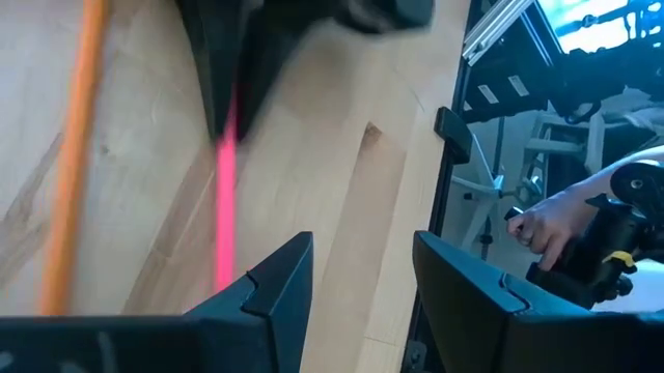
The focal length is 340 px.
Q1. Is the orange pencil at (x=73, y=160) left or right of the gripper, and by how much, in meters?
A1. Roughly 0.110m left.

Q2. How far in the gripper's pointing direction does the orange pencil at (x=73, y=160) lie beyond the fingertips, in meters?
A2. About 0.026m, forward only.

